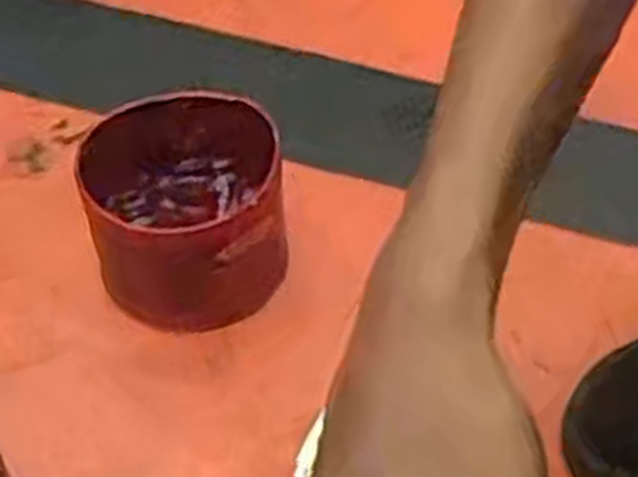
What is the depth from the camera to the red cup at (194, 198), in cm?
56.0
